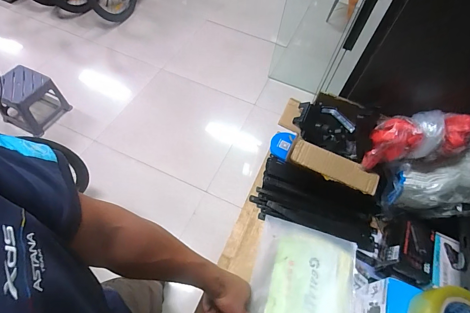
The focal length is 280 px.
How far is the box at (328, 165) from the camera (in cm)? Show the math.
Opposite edges: (290, 147), (377, 187)
Actual size ~ 20.9 cm
Apparent size = sqrt((377 - 290)**2 + (187 - 147)**2) = 96 px
Distance from the camera = focal length * actual size / apparent size = 280 * 20.9 / 96 = 61.0 cm
